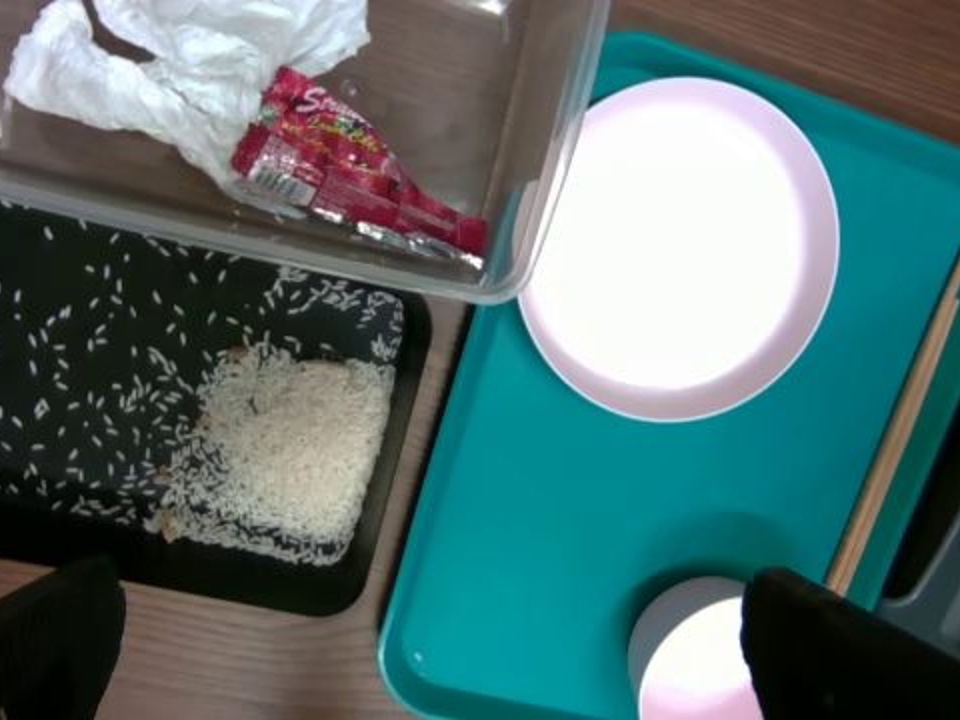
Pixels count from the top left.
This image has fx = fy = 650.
How much left-right adjustment before the fingers are lined up with the white plate @ (677,297)?
[1] right: 13.9 centimetres
[2] left: 13.9 centimetres
[1]
If the end effector wanted to touch the red wrapper, how should it shift along each of its own axes?
[1] left: 5.9 centimetres, then up: 2.0 centimetres, then forward: 26.4 centimetres
[2] right: 5.9 centimetres, then up: 2.0 centimetres, then forward: 26.4 centimetres
[1]
How far does the TCP still need to travel forward to reach the level of the white plate @ (677,297)?
[1] 54.9 centimetres
[2] 28.4 centimetres
[2]
